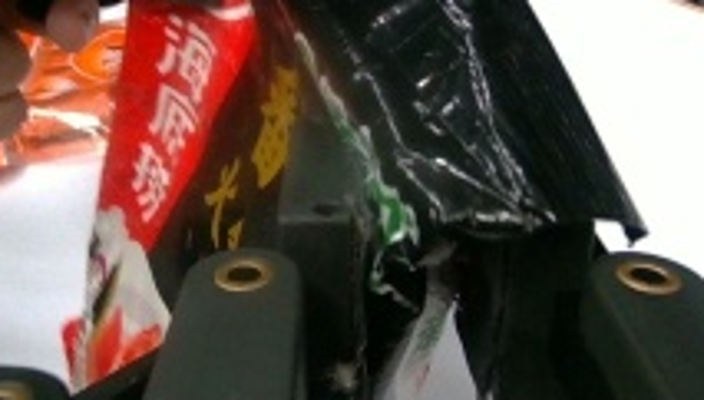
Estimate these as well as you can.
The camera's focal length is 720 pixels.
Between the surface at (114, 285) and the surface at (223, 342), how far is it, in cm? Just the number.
16.3
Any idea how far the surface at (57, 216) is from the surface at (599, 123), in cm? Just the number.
32.2
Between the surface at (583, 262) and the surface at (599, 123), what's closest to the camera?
surface at (583, 262)
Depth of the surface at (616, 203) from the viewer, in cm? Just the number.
8.0
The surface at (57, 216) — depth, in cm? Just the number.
41.6
